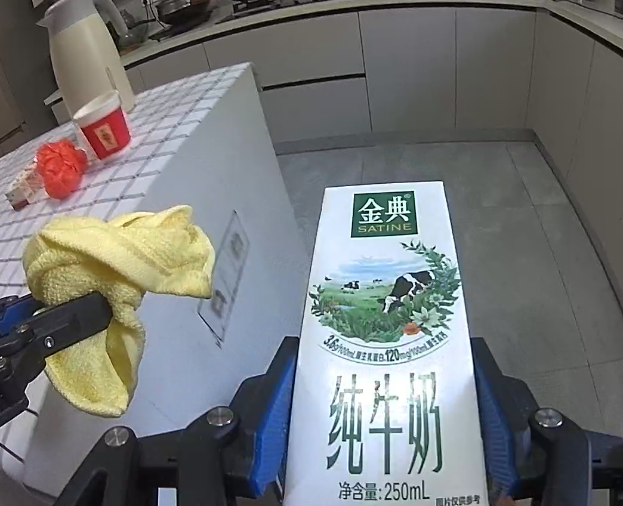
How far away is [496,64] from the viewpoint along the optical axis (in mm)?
1369

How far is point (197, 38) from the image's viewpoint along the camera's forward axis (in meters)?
1.518

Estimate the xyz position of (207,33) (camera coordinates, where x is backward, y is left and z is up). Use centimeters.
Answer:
(-149.8, 55.3, 104.1)

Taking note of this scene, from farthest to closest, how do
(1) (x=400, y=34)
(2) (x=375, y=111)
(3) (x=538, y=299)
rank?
(2) (x=375, y=111)
(1) (x=400, y=34)
(3) (x=538, y=299)

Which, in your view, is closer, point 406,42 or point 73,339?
point 73,339

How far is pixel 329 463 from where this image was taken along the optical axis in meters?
0.082

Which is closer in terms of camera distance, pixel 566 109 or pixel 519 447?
pixel 519 447

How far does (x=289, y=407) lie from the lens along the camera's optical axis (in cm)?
9.4

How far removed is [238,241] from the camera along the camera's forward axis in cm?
55.2

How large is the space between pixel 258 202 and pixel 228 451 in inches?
23.22

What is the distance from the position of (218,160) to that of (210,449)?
1.546 ft

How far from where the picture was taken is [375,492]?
0.244 feet

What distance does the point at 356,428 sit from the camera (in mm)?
86

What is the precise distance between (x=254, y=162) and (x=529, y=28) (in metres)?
1.446

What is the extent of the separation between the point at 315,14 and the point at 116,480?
1726 mm

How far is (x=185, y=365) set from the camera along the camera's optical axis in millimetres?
390

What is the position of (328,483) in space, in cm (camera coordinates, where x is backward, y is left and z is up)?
(-7.9, -0.2, -5.7)

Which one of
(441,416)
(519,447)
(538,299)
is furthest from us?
(538,299)

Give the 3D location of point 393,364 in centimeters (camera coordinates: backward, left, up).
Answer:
(-9.4, -2.2, -3.0)

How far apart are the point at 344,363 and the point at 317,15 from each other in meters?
1.677

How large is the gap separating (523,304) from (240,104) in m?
1.038

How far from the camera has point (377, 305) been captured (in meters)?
0.107

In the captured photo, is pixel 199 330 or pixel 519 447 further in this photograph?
pixel 199 330
